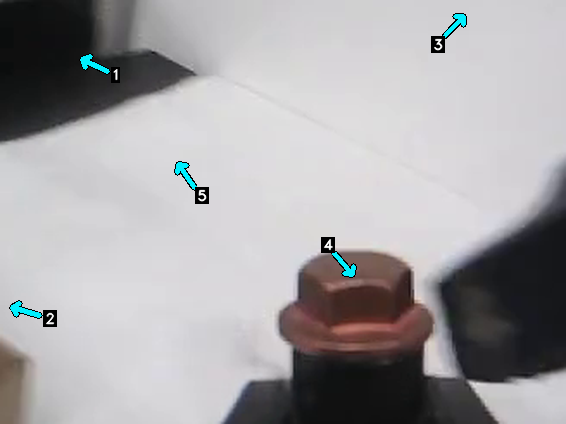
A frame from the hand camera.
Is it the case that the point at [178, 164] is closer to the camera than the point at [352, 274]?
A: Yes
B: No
B: No
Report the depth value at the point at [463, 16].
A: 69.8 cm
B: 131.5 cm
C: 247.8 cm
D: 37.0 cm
A: 69.8 cm
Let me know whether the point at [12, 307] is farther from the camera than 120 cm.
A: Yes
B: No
B: No
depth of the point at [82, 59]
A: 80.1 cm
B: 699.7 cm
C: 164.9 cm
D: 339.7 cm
A: 80.1 cm
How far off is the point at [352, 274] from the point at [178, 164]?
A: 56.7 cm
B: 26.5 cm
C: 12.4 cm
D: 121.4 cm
A: 56.7 cm
